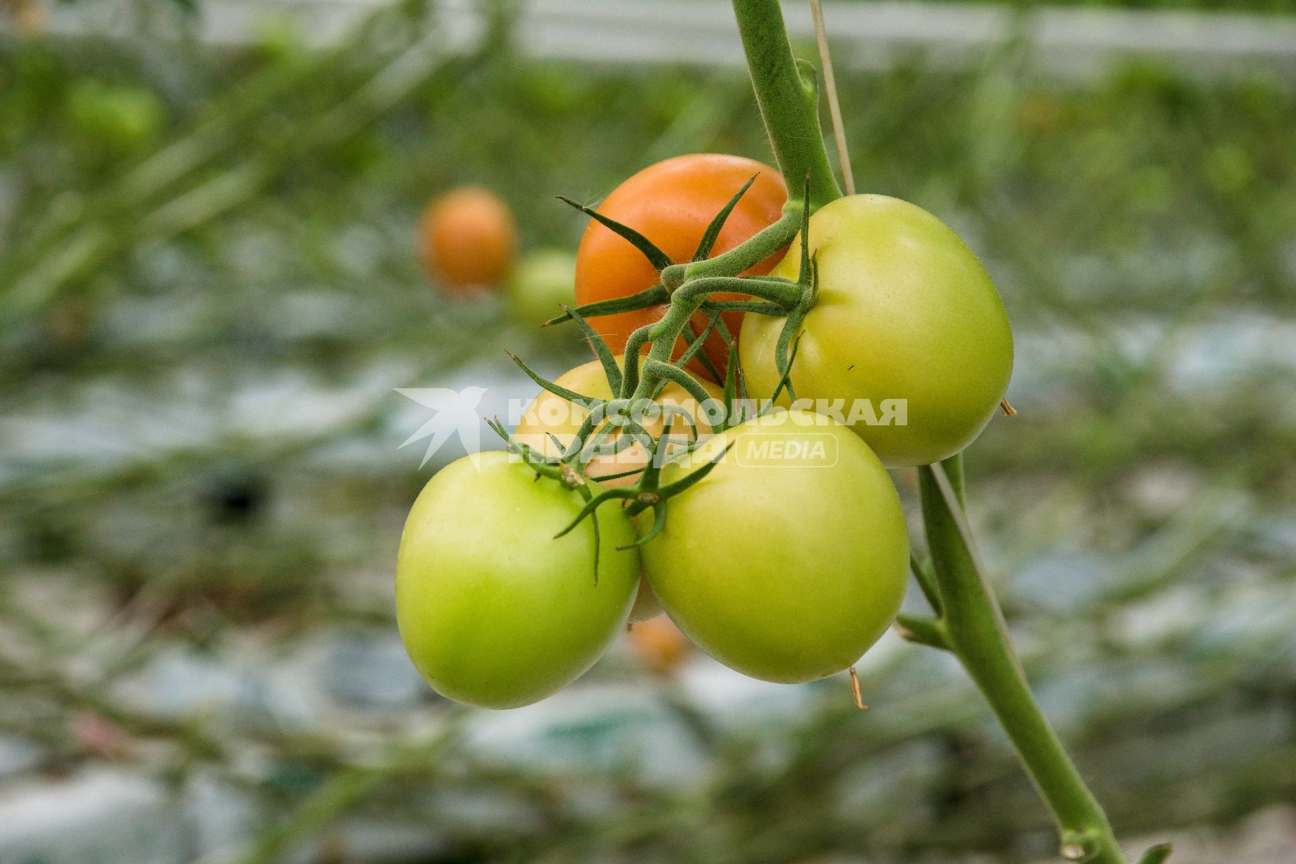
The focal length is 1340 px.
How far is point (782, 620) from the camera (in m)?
0.315
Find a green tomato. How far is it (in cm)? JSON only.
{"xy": [783, 548], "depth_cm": 31.3}
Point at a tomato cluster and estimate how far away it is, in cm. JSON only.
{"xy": [697, 472], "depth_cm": 30.6}
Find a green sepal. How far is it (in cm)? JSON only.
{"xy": [618, 304], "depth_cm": 32.9}
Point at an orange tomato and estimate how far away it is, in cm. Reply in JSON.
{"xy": [677, 233], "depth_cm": 36.0}
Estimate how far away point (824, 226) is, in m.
0.324
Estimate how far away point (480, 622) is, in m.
0.326
